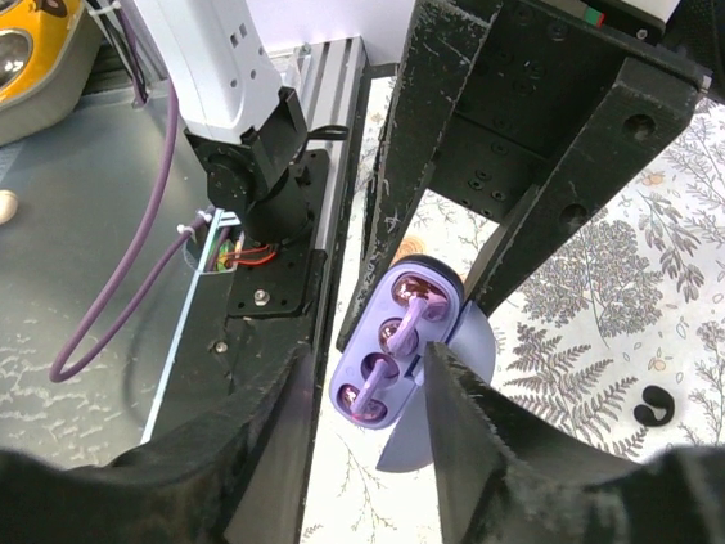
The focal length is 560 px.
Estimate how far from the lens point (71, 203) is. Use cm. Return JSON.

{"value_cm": 65.4}

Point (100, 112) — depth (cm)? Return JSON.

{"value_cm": 75.8}

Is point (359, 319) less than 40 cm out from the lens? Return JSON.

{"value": true}

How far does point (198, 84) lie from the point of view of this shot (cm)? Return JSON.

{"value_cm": 38.1}

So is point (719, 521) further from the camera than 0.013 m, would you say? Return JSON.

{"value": true}

